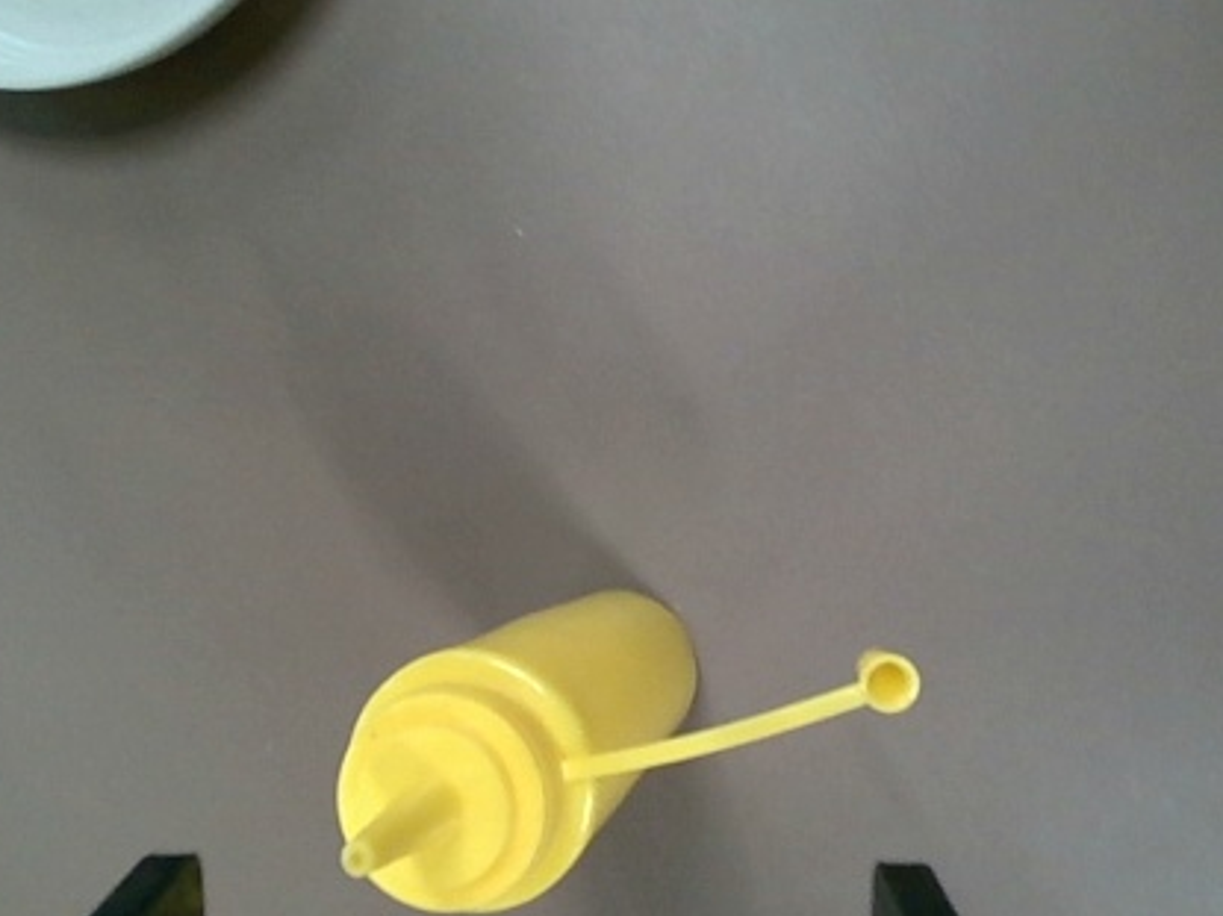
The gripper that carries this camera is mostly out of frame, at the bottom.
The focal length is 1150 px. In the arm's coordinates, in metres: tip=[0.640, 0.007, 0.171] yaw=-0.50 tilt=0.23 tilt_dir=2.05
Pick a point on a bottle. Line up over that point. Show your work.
Bottle: at (493, 755)
Where the gripper would land: (604, 808)
Error right in the picture ~ -0.015 m
Error up in the picture ~ 0.013 m
Picture right, in the arm's axes = (cos(yaw), sin(yaw)) = (cos(-0.50), sin(-0.50)) = (0.878, -0.479)
Picture up, in the arm's axes = (-sin(yaw), cos(yaw)) = (0.479, 0.878)
Move = error right * picture right + error up * picture up = -0.015 * (0.878, -0.479) + 0.013 * (0.479, 0.878) = (-0.007, 0.019) m
New position = tip + move = (0.640, 0.007) + (-0.007, 0.019) = (0.633, 0.026) m
Length of the move = sqrt((-0.007)**2 + 0.019**2) = 0.02025 m
Lined up before moving (within 0.02 m)? 0.02025 >= 0.02, so no
